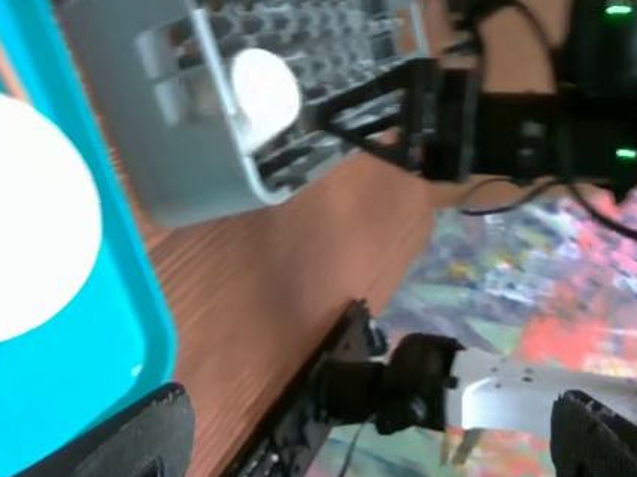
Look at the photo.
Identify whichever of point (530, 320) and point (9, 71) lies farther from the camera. point (530, 320)
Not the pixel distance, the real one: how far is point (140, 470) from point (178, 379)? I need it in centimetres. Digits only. 33.8
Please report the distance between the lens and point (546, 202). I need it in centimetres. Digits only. 88.2
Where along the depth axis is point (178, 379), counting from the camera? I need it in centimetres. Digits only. 39.8
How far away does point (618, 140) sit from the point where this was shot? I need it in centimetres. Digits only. 27.9
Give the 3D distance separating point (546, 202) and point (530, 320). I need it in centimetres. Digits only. 26.1
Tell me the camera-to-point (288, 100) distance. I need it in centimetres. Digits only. 36.7
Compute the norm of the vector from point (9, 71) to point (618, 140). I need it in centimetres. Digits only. 36.5
